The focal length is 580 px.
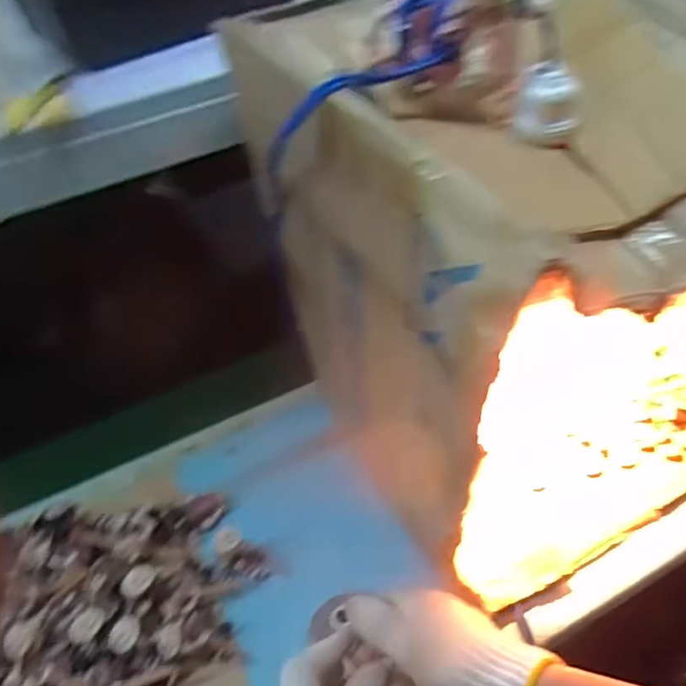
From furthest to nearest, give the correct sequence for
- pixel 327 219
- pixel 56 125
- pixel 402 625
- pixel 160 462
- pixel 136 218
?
pixel 136 218, pixel 160 462, pixel 56 125, pixel 327 219, pixel 402 625

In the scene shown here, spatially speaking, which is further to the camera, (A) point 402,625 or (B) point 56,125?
(B) point 56,125

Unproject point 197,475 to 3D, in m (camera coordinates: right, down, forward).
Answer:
(-0.165, 0.161, 0.695)

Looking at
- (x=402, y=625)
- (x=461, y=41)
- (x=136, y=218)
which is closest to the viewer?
(x=402, y=625)

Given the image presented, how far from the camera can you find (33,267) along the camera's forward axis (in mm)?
872

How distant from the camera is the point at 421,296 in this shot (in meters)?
0.372

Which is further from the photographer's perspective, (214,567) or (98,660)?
(214,567)

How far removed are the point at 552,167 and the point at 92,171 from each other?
1.322 ft

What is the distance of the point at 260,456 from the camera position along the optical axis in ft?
2.328

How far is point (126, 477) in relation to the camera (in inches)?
27.42

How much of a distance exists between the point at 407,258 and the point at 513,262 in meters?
0.099

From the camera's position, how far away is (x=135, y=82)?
0.582 metres

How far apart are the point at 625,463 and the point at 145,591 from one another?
1.661 feet

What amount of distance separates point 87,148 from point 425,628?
489 millimetres

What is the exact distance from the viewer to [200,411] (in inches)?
36.91

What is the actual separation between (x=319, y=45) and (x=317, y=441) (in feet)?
1.376

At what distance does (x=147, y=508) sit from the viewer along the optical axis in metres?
0.626

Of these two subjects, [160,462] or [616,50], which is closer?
[616,50]

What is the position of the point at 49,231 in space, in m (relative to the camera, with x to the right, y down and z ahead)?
(-0.372, -0.132, 0.870)

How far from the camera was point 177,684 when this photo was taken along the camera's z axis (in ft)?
1.691

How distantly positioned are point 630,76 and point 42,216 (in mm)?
724

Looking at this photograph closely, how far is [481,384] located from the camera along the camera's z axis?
0.319m

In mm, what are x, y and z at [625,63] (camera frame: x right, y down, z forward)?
(234, -224, 483)
